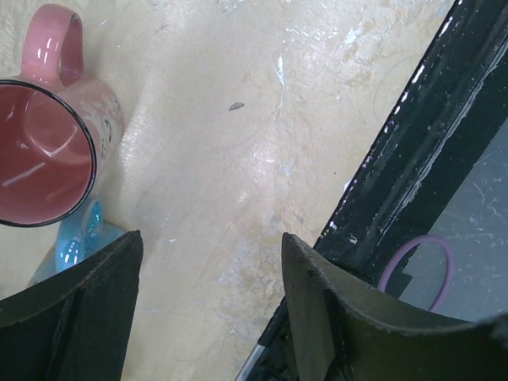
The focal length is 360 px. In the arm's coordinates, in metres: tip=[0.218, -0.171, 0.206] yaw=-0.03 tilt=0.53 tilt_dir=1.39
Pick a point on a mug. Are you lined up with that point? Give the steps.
Mug: pixel (29, 127)
Spot straight below the gripper: (201, 141)
Offset right in the image ≈ -0.142 m
Offset up in the image ≈ 0.018 m
Image right, in the arm's axes = (cos(yaw), sin(yaw)) = (cos(-0.03), sin(-0.03)) = (1.000, -0.030)
Image up, in the arm's axes = (-sin(yaw), cos(yaw)) = (0.030, 1.000)
Move = offset right × image right + offset up × image up = -0.142 × (1.000, -0.030) + 0.018 × (0.030, 1.000) = (-0.141, 0.022) m
Target = tip + move = (0.218, -0.171) + (-0.141, 0.022) = (0.077, -0.149) m
Distance to move = √((-0.141)² + 0.022²) = 0.143 m
Lined up (within 0.02 m)? 0.143 ≥ 0.02, so no
